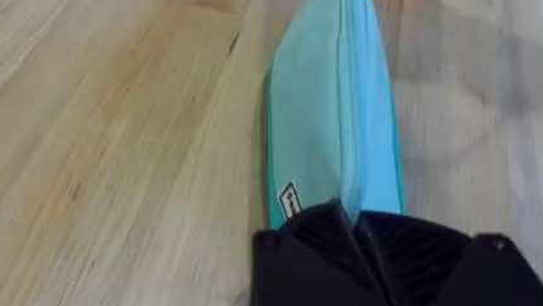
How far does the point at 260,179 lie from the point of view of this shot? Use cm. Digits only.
30.9

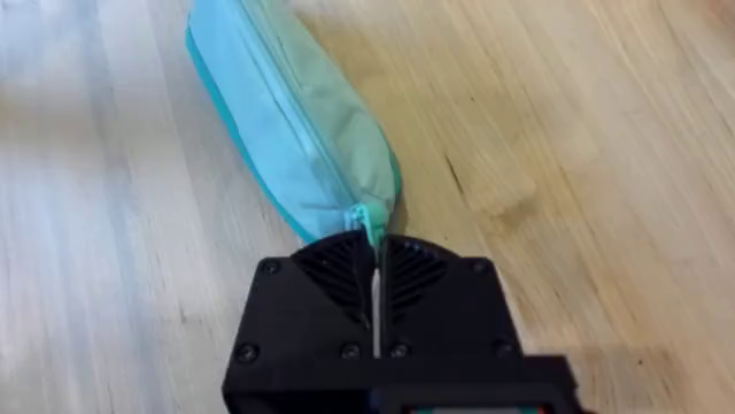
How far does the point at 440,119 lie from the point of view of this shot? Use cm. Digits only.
30.1

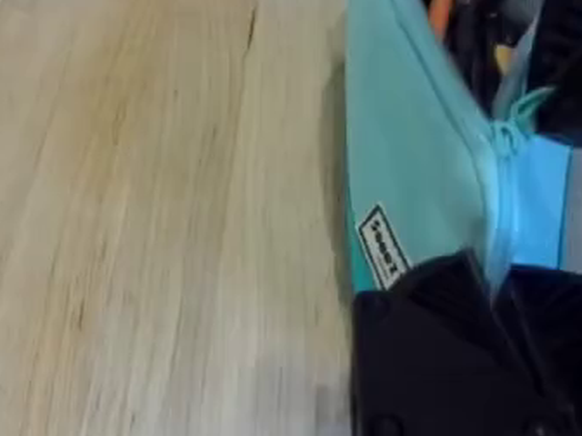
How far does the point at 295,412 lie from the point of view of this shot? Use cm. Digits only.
25.2

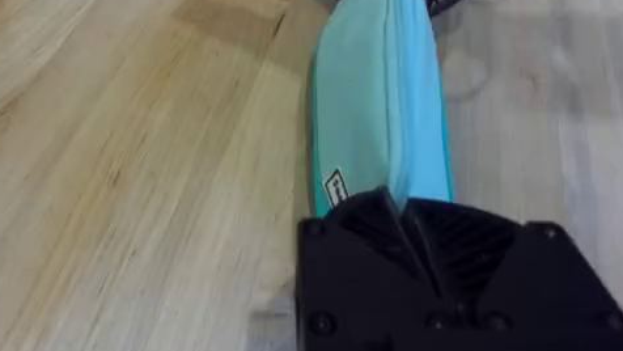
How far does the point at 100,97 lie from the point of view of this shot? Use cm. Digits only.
30.9

